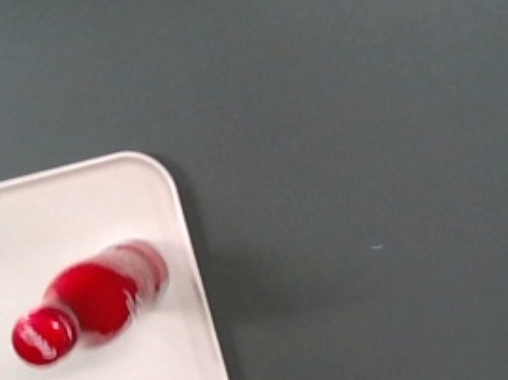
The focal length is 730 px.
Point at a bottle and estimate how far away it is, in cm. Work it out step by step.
Location: (96, 298)
Endpoints: (70, 267), (106, 339)
Apparent size = √((106 − 70)² + (339 − 267)²) = 80 px
Real size ≈ 4.7 cm
Depth = focal length × real size ÷ apparent size = 730 × 4.7 ÷ 80 = 42.9 cm
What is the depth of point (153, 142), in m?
0.523
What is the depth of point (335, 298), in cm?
54.2
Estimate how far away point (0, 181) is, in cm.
52.5
